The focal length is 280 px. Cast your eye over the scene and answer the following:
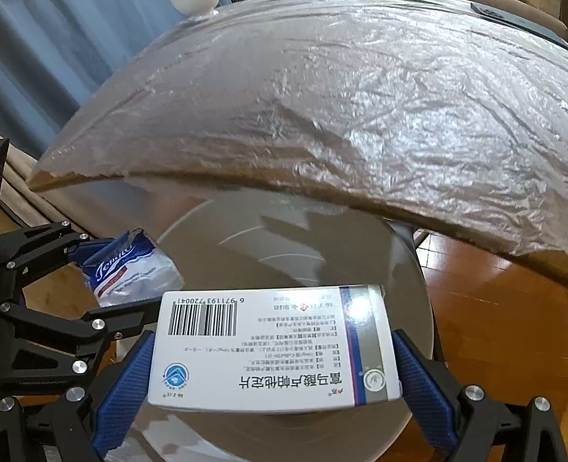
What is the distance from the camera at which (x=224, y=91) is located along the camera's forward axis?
7.80 inches

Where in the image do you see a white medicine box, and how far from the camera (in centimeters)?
[271,354], 9.5 centimeters

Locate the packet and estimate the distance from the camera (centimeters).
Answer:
[129,271], 14.4 centimeters

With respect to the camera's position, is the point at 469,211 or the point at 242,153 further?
the point at 242,153

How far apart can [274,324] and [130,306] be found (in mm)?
80

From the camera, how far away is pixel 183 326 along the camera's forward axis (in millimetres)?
102

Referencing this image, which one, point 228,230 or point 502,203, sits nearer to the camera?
point 502,203

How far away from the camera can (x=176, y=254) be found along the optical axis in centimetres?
27.5

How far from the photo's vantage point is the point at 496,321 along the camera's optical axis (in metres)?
0.754

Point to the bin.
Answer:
(303,253)

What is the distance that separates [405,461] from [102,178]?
103.1 centimetres

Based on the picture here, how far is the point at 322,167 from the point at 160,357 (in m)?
0.110

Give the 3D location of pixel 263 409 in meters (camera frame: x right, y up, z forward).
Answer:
(-0.007, -0.060, 0.081)

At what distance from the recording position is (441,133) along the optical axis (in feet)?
0.409

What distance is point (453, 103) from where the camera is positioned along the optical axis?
13.3 centimetres

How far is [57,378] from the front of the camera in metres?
0.079

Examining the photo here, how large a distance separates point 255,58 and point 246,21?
0.152 m

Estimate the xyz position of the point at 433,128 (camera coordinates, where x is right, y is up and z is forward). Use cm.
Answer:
(7.9, 5.6, 12.8)

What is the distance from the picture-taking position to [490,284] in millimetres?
827

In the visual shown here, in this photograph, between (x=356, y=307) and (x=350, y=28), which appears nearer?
(x=356, y=307)
